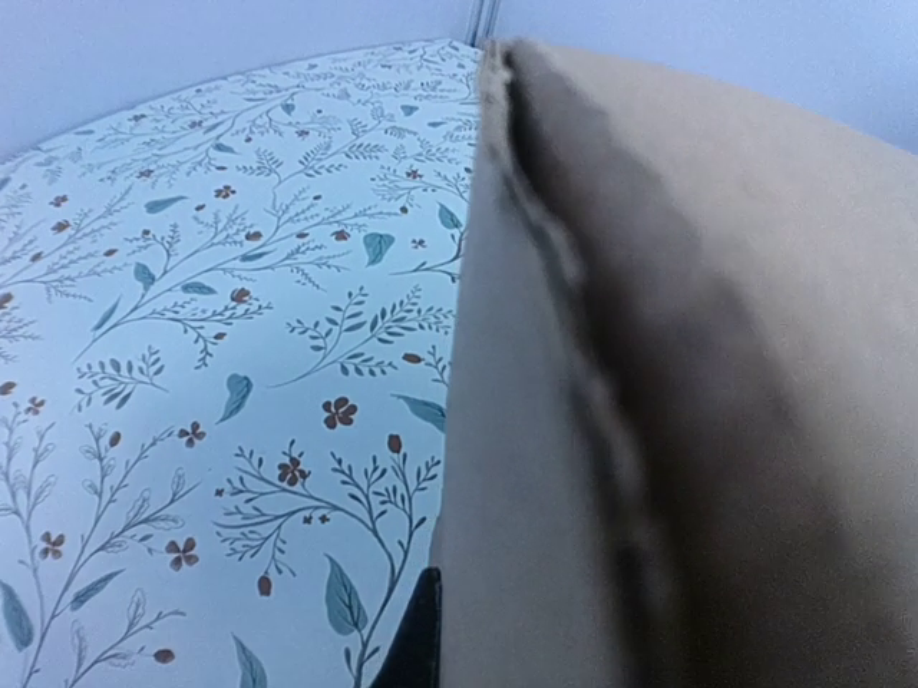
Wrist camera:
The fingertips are 9 centimeters off the tabletop.
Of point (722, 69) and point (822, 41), point (822, 41) is higher.
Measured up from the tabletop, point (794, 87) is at 13 centimeters.
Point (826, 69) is 18 centimeters above the tabletop.
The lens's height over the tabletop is 19 centimeters.
